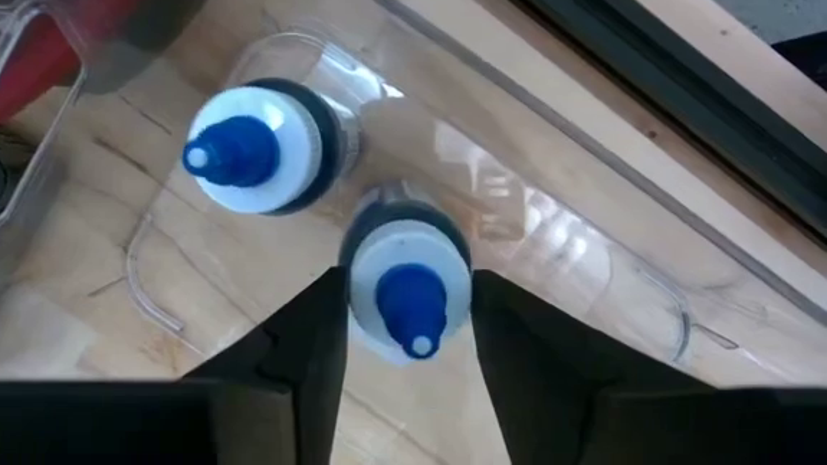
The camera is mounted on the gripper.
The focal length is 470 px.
Operator: lateral/vertical alignment correction for the blue-capped bottle seen at (272,146)
[mm] Answer in JSON. Count left and down as positive.
Robot: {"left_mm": 30, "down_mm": -34}
Operator: what depth is the blue-capped bottle seen at (272,146) at
[mm] Answer in JSON.
Robot: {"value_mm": 96}
